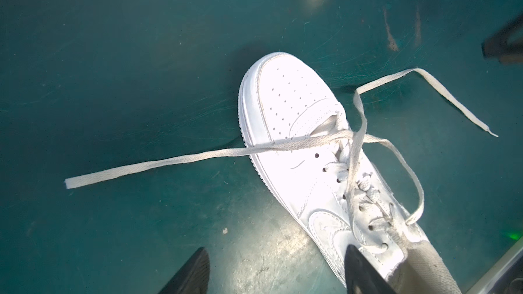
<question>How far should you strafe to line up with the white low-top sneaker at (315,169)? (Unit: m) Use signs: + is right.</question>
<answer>0.036</answer>
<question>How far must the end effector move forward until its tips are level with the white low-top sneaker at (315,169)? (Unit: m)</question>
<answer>0.079</answer>
